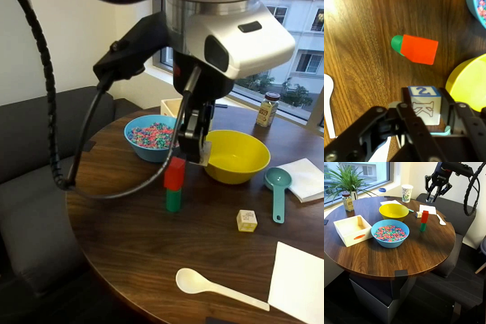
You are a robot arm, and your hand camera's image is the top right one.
In this photo, of the smooth red-orange rectangular block at (420, 49) and the small white boxy toy block at (426, 111), the more distant one is the smooth red-orange rectangular block.
In reality, the smooth red-orange rectangular block at (420, 49) is 3 centimetres wide.
